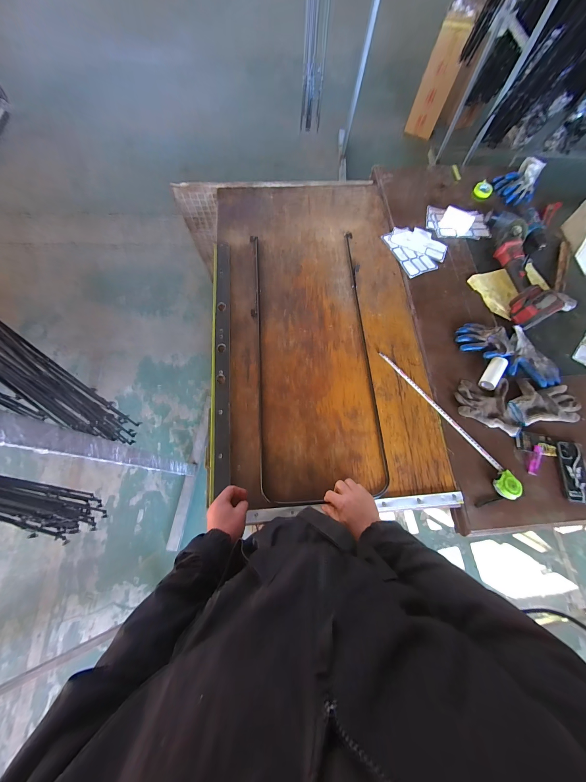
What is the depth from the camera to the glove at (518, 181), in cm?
106.0
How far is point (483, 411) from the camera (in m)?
0.733
